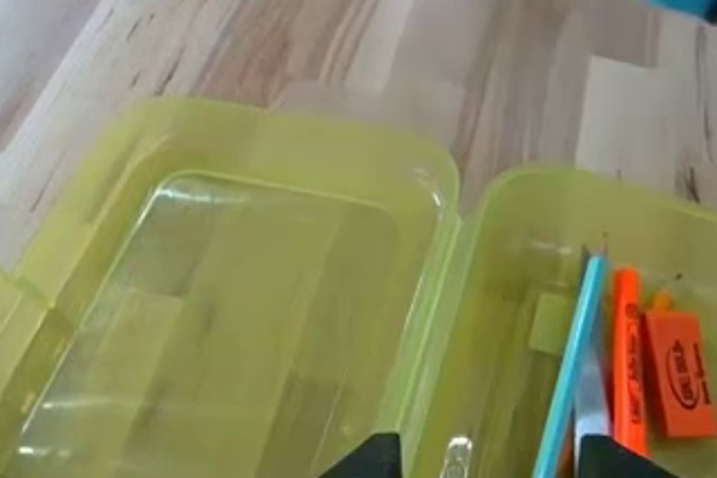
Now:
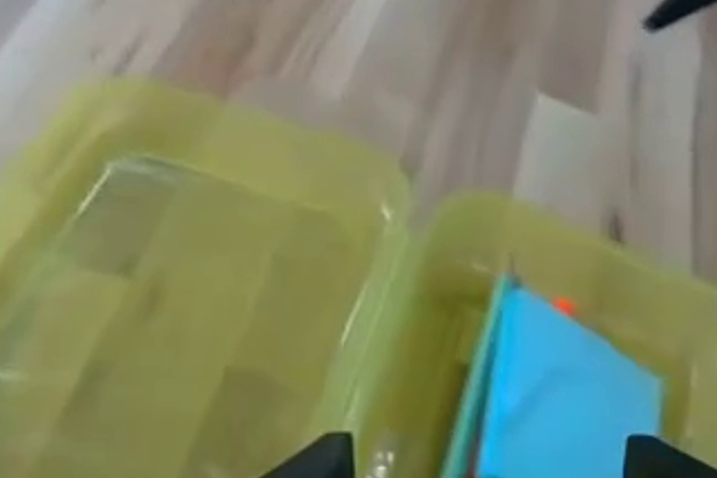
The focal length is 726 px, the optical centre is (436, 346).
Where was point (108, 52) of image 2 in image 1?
[148, 76]
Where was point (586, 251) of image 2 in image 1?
[657, 214]
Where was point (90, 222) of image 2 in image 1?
[142, 245]
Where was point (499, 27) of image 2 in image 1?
out of view
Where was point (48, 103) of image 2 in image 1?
[94, 134]
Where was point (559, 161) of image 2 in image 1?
[620, 124]
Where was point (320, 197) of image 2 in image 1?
[369, 193]
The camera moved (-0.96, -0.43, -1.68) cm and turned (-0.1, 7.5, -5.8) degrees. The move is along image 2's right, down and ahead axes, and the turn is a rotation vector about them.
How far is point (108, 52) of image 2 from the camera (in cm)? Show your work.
Match in image 1: (148, 76)
Lens distortion: small
Corrected for the turn = (148, 76) rotated by (0.1, -7.5, 5.8) degrees = (63, 23)
Parallax in x = 63 - 108 = -45 px
Pixels from centre = 63 - 436 = -373 px
Depth = (focal length * move right - pixels from centre * move ahead) / parallax = (726 * (-0.96) - (-373) * (-1.68)) / (-45) = (-696.96 - 626.64) / (-45) = -1323.6 / (-45) = 29.4 cm
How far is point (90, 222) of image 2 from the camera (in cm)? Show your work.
Match in image 1: (142, 245)
Lens distortion: small
Corrected for the turn = (142, 245) rotated by (0.1, -7.5, 5.8) degrees = (37, 201)
Parallax in x = 37 - 90 = -53 px
Pixels from centre = 37 - 436 = -399 px
Depth = (focal length * move right - pixels from centre * move ahead) / parallax = (726 * (-0.96) - (-399) * (-1.68)) / (-53) = (-696.96 - 670.32) / (-53) = -1367.28 / (-53) = 25.8 cm
